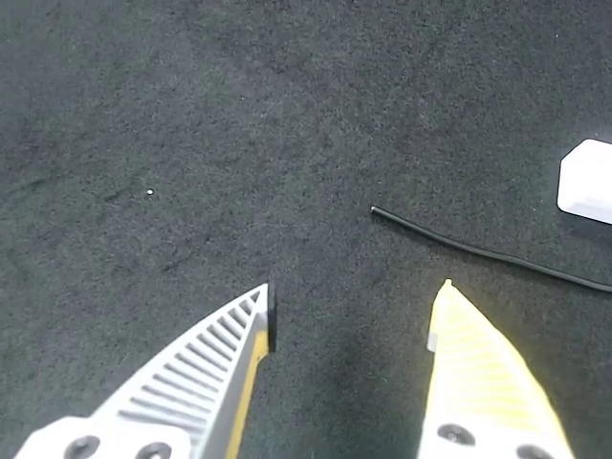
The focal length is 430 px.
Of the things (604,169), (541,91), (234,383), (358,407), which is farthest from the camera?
(541,91)

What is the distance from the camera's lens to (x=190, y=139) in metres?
0.198

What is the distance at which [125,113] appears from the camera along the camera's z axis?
0.199m

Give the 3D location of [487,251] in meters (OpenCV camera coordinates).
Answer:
(0.083, 0.011, 0.190)

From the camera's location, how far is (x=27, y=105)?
0.646 feet

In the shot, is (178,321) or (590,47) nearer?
(178,321)

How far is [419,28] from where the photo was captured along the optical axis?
23.1 cm

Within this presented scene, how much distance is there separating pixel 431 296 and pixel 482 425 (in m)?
0.110

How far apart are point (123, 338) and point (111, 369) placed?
0.038ft

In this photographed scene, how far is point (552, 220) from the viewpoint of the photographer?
198 mm

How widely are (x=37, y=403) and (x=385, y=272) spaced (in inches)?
5.56

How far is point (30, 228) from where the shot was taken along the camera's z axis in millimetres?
178

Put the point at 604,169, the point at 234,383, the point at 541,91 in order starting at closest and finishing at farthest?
the point at 234,383
the point at 604,169
the point at 541,91

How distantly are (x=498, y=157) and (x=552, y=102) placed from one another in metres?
0.047

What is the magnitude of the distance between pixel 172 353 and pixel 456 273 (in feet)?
0.434

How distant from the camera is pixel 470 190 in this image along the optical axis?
0.200 m

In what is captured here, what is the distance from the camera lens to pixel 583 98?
0.223m

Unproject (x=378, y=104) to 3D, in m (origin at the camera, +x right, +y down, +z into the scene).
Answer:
(0.040, -0.059, 0.212)

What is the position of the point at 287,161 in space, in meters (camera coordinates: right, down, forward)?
(-0.004, -0.029, 0.198)

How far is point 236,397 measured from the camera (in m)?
0.090

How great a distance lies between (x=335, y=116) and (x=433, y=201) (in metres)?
0.061

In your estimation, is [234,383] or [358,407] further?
[358,407]

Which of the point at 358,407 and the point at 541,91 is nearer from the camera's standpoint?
the point at 358,407
